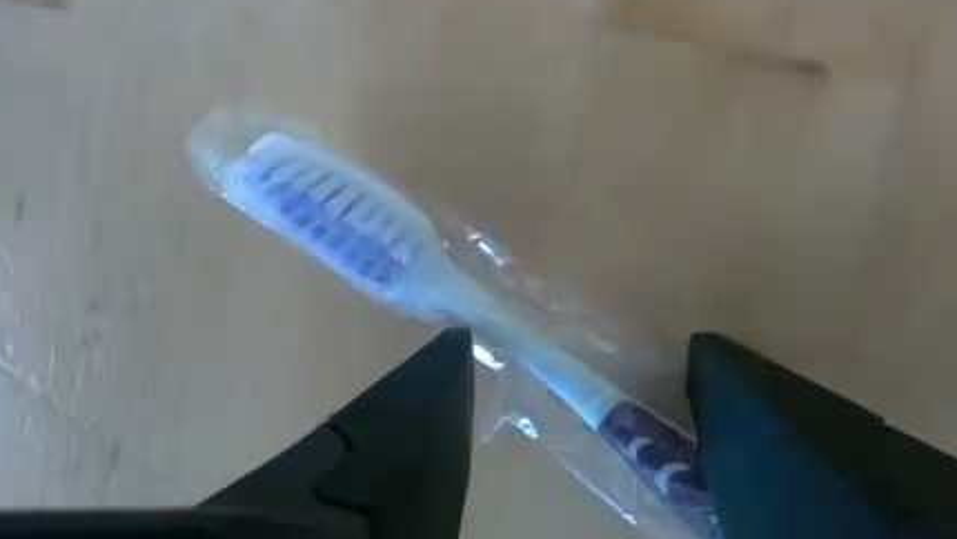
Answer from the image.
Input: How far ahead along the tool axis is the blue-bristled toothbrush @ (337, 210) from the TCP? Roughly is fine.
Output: roughly 1 centimeter
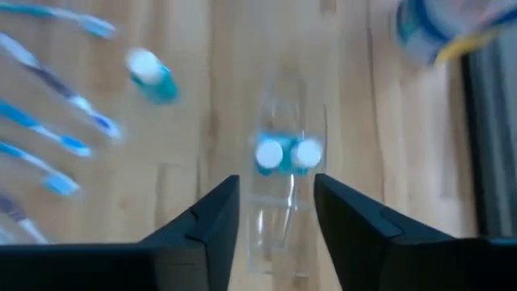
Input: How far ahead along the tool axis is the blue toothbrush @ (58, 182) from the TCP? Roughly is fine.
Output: roughly 14 centimeters
